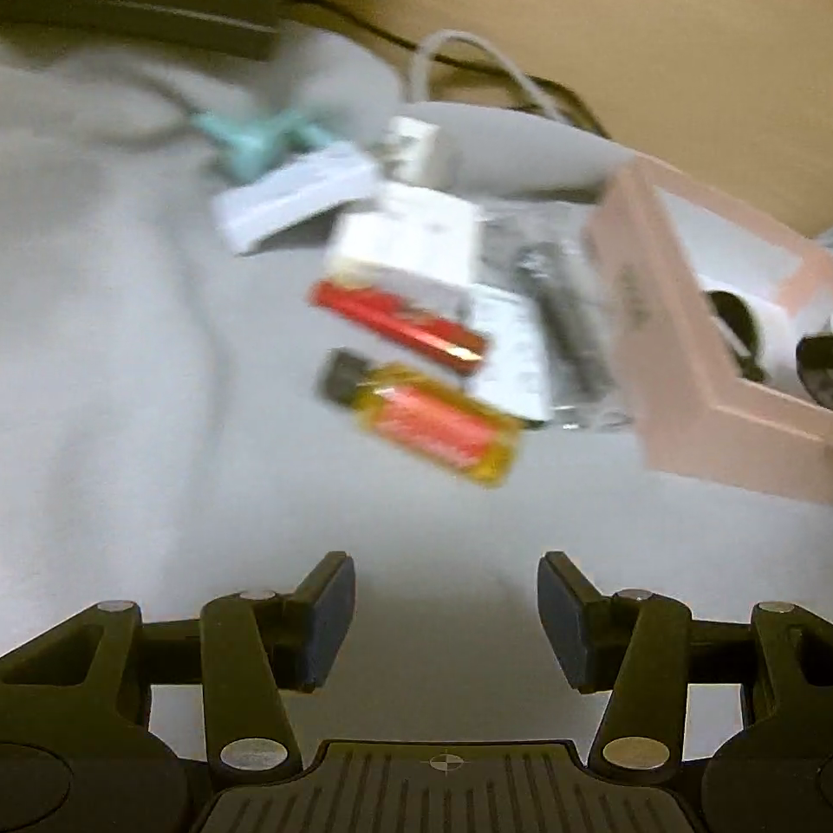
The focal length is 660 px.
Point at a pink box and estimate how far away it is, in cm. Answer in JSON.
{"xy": [666, 237], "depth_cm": 33.1}
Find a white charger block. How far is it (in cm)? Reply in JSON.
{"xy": [415, 245], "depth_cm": 30.4}
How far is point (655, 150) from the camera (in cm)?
46.6
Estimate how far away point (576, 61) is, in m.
0.42
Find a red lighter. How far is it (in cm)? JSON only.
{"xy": [381, 312], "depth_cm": 28.5}
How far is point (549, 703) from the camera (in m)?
0.20
